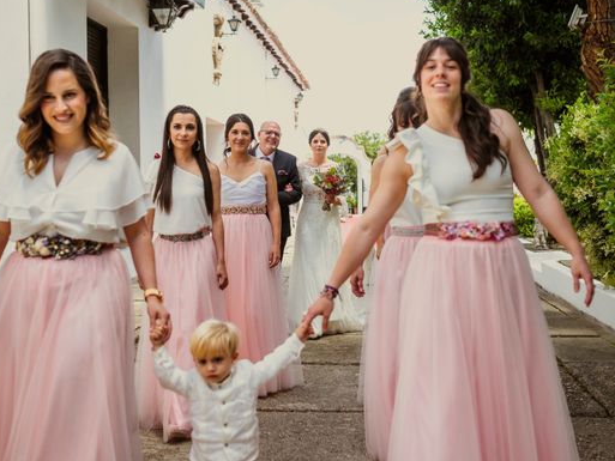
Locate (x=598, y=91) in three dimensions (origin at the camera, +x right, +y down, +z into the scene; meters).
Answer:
(3.39, -1.62, 9.82)

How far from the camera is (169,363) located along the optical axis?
138 inches

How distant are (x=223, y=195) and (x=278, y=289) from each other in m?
0.90

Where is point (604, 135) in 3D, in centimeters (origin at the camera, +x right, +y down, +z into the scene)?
(268, -85, 762)

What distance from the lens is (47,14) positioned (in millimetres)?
9613

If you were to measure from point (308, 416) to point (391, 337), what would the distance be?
99 cm

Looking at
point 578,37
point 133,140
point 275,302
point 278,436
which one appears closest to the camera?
point 278,436

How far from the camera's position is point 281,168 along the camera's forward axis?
8.71 m

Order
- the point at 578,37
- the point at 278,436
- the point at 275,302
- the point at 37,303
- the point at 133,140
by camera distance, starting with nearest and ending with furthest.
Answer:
the point at 37,303 < the point at 278,436 < the point at 275,302 < the point at 133,140 < the point at 578,37

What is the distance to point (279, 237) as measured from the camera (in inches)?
271

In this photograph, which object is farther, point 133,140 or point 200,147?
point 133,140

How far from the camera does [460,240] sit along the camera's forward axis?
138 inches

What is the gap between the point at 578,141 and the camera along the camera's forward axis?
9.46m

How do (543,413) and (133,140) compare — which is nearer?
(543,413)

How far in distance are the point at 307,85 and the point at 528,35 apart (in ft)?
78.7

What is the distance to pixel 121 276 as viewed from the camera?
3557 mm

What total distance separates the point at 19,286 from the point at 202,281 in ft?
7.22

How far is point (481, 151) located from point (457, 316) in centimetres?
69

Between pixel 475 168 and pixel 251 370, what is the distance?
1.27 meters

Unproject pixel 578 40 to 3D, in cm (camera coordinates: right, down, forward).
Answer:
(513, -361, 1598)

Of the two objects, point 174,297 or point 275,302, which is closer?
point 174,297

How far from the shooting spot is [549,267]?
12.7 meters

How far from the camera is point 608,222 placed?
728 centimetres
